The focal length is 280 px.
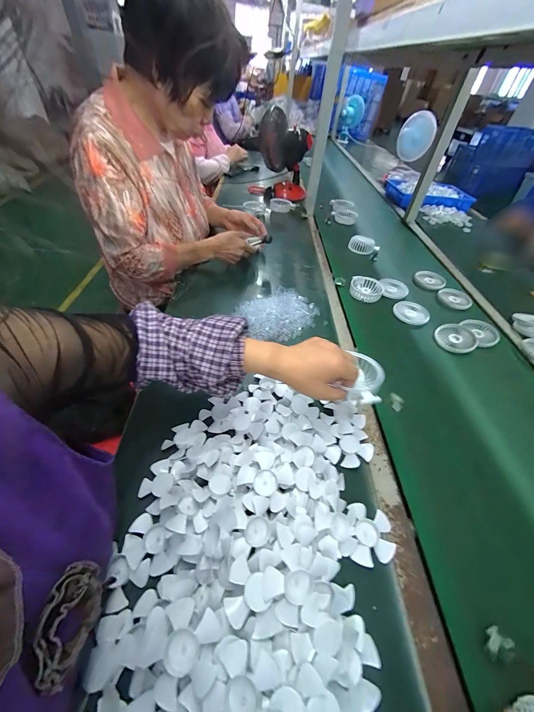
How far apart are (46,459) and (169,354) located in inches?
6.57

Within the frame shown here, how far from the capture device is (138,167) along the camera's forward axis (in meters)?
0.64

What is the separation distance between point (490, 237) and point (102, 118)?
4.743 ft

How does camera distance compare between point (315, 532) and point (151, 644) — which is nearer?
point (151, 644)

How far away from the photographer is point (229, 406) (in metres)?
0.49

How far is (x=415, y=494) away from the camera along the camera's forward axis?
1.754 feet

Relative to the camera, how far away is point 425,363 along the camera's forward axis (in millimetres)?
658

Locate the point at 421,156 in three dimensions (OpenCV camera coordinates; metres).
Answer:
(1.034, -1.329, 1.863)

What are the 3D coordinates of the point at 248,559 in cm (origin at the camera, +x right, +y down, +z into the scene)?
(-2.1, 23.0, 31.5)

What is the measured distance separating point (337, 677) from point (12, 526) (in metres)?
0.33

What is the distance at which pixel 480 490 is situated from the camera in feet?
1.65

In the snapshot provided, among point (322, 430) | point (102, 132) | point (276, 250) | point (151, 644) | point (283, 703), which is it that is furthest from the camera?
point (276, 250)

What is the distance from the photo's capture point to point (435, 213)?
1346mm

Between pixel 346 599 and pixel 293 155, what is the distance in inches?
60.61

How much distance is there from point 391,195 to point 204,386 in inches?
64.46

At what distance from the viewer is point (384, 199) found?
62.07 inches

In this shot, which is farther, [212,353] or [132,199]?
[132,199]

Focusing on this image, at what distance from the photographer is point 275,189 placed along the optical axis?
132.6cm

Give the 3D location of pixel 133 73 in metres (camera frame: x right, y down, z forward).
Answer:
(-0.297, -0.627, 0.618)

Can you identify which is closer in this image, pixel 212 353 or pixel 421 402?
pixel 212 353

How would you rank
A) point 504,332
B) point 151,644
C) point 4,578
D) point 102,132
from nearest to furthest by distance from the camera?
point 4,578 → point 151,644 → point 102,132 → point 504,332

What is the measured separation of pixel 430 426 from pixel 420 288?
0.47 metres

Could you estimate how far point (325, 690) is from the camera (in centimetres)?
25.0
